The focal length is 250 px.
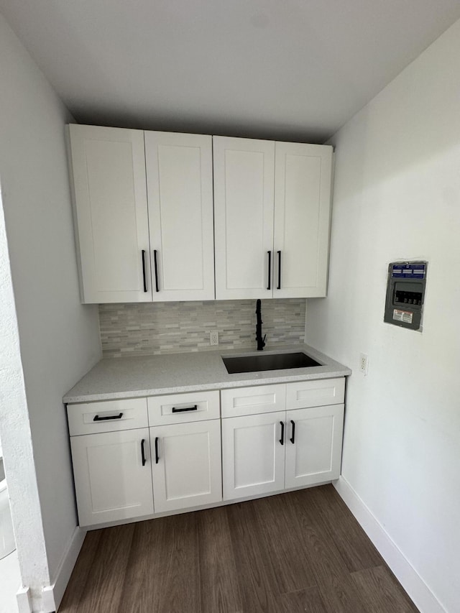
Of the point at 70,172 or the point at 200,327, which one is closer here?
the point at 70,172

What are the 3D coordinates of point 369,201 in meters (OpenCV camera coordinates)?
(0.80, -0.60, 1.43)

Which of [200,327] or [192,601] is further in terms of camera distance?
[200,327]

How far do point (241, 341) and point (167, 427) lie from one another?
2.94 ft

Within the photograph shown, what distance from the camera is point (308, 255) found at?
1778 millimetres

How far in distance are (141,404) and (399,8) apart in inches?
79.6

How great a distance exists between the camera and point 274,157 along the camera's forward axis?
1.63 m

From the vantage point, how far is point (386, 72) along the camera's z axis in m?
1.20

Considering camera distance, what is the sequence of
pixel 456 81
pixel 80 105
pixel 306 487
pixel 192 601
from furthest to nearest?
pixel 306 487
pixel 80 105
pixel 192 601
pixel 456 81

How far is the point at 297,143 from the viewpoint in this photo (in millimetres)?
1665

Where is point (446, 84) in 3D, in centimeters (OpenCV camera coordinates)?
(86, -88, 99)

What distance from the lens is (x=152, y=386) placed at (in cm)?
141

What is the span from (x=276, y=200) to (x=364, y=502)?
196 cm

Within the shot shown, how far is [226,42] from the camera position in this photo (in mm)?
1032

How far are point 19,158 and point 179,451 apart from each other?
1622mm

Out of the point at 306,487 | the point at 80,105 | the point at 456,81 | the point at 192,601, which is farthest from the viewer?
the point at 306,487

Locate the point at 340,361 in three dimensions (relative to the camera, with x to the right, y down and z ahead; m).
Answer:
(0.76, 0.38, 1.72)

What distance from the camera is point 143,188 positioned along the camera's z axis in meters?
1.51

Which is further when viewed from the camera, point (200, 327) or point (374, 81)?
point (200, 327)

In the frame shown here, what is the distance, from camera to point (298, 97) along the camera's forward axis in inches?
53.7

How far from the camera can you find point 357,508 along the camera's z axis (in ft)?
5.05

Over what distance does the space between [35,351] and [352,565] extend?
1.87 m

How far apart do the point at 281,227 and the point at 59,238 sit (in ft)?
4.33
